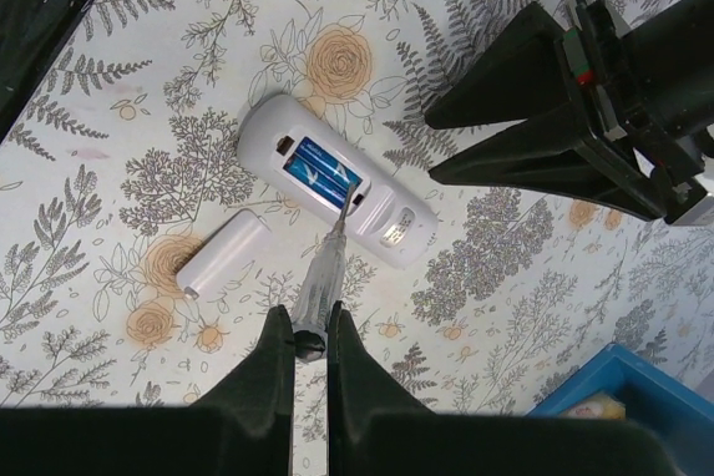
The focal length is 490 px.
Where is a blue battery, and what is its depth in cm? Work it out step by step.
Position in the image: (309, 151)
Edge pixels: (299, 143), (349, 183)
Size in pixels = sqrt((349 - 299)^2 + (183 - 143)^2) = 64 px
Actual size ≈ 3.7 cm
Distance = focal length * actual size / size in pixels = 490 * 3.7 / 64 = 28.3 cm
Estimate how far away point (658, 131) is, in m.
0.206
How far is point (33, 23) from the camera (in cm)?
21.9
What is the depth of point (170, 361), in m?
0.309
